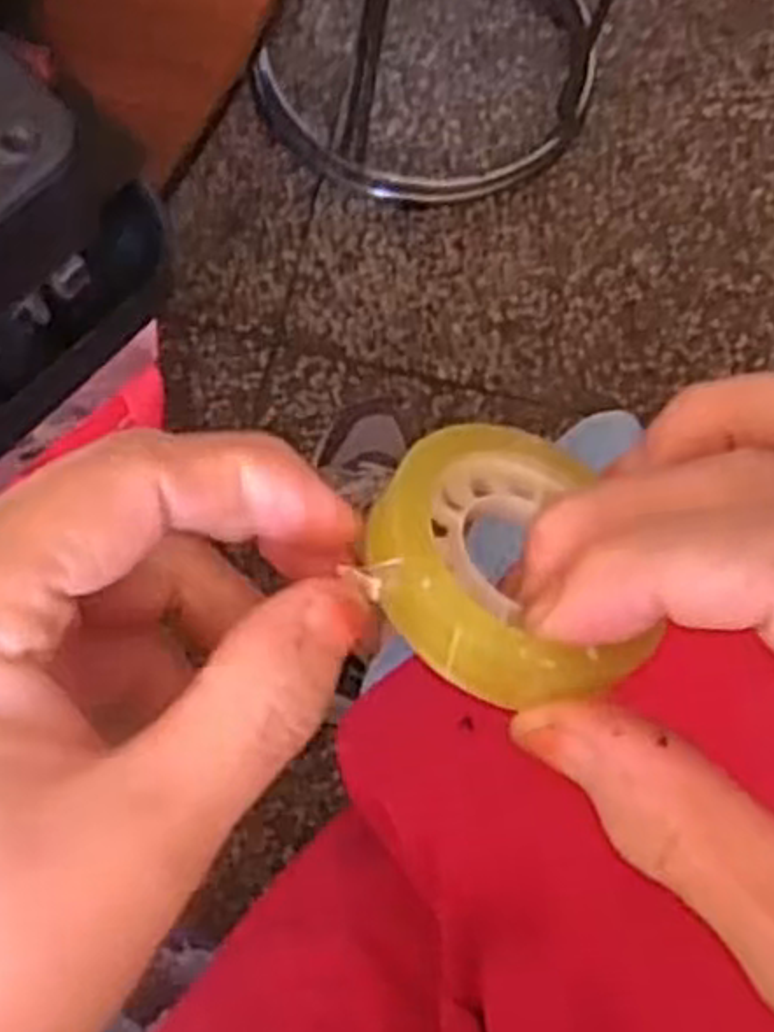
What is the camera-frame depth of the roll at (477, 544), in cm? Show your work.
Edge pixels: (388, 629), (662, 631)
Physical size across the line of sight ≈ 5.0 cm
Apparent size = sqrt((662 - 388)^2 + (631 - 629)^2) = 274 px
Focal length ≈ 1230 px
Depth = focal length * physical size / apparent size = 1230 * 5.0 / 274 = 22.4 cm
